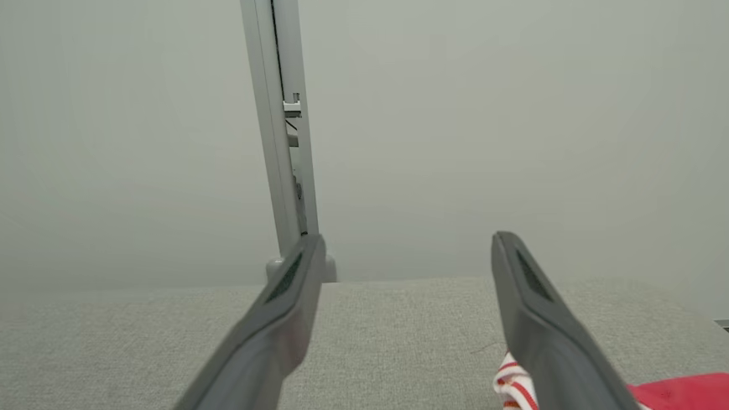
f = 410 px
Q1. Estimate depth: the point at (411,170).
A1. 61.5 centimetres, roughly.

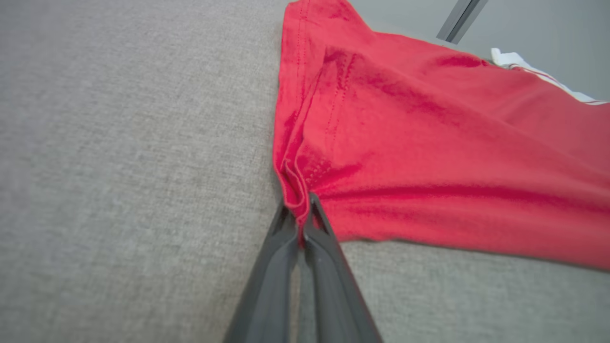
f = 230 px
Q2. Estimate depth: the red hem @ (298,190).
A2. 10.2 centimetres, roughly.

